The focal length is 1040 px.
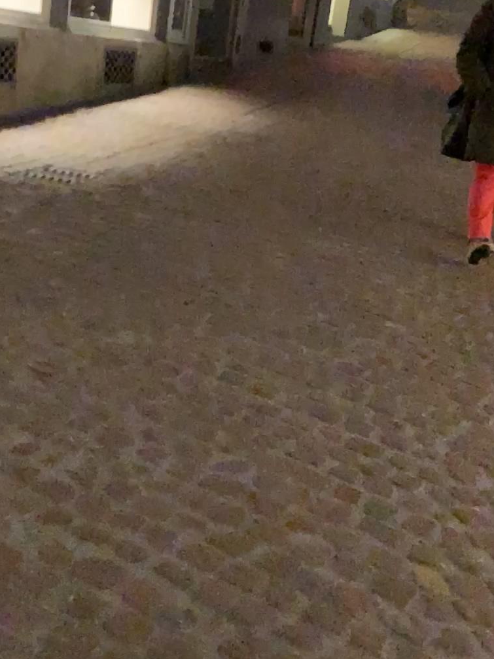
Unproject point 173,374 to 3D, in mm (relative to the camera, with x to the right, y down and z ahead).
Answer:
(-236, 143, 3295)

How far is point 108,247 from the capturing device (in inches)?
179

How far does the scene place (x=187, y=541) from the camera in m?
2.37

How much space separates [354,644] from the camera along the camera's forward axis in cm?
213

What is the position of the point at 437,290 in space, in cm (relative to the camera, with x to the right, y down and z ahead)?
(89, -18, 489)

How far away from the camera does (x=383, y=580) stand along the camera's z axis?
2388mm

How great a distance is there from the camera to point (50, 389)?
9.86 feet

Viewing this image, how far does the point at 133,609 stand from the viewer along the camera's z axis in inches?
81.7

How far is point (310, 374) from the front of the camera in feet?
11.6

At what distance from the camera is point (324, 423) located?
10.4ft

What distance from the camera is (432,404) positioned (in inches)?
138
